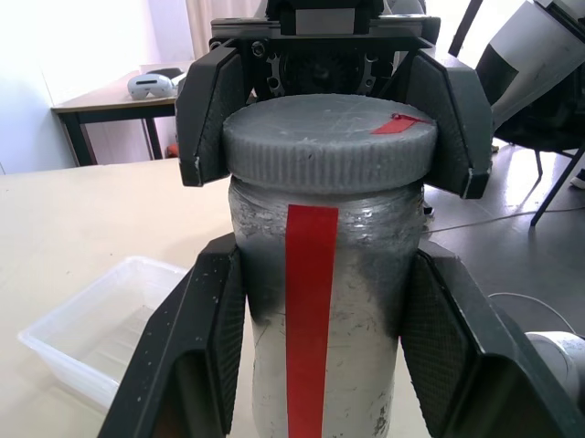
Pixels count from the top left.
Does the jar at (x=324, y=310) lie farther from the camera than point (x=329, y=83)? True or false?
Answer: False
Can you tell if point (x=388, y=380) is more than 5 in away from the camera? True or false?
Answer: False
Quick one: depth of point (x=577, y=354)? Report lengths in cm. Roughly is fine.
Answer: 31 cm
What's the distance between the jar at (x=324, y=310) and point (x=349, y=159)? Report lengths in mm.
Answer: 33 mm
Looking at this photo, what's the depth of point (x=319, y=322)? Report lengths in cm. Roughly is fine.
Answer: 8 cm
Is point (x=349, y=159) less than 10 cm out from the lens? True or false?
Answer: True
